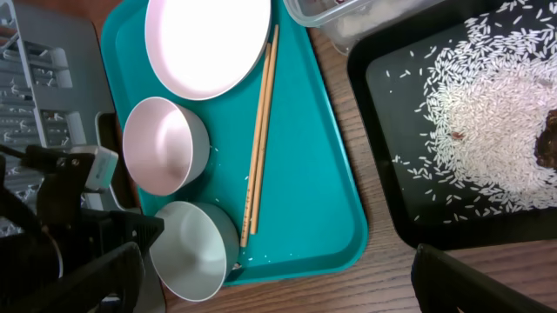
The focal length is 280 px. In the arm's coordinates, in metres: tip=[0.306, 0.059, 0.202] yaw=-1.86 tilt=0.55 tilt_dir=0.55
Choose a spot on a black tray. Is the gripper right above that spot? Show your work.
Black tray: at (523, 226)
Where the gripper would land: (363, 175)
Offset right in the picture: about 0.126 m
Offset up in the picture: about -0.030 m
Picture right, in the arm's axes = (cos(yaw), sin(yaw)) = (cos(-1.86), sin(-1.86)) = (-0.285, -0.958)
Picture up, in the arm's axes = (-sin(yaw), cos(yaw)) = (0.958, -0.285)
Move = offset right * picture right + offset up * picture up = 0.126 * (-0.285, -0.958) + (-0.030) * (0.958, -0.285) = (-0.065, -0.112) m
Goal = tip + move = (0.306, 0.059) + (-0.065, -0.112) = (0.241, -0.053) m
Distance to move = sqrt((-0.065)^2 + (-0.112)^2) = 0.129 m
Lined up (within 0.02 m)? 0.129 >= 0.02, so no
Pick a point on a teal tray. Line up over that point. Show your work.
Teal tray: at (310, 239)
Where the gripper would land: (363, 175)
Offset right in the picture: about -0.055 m
Offset up in the picture: about -0.075 m
Picture right, in the arm's axes = (cos(yaw), sin(yaw)) = (cos(-1.86), sin(-1.86)) = (-0.285, -0.958)
Picture up, in the arm's axes = (-sin(yaw), cos(yaw)) = (0.958, -0.285)
Move = offset right * picture right + offset up * picture up = -0.055 * (-0.285, -0.958) + (-0.075) * (0.958, -0.285) = (-0.056, 0.074) m
Goal = tip + move = (0.306, 0.059) + (-0.056, 0.074) = (0.250, 0.133) m
Distance to move = sqrt((-0.056)^2 + 0.074^2) = 0.093 m
Lined up before moving (within 0.02 m)? 0.093 >= 0.02, so no
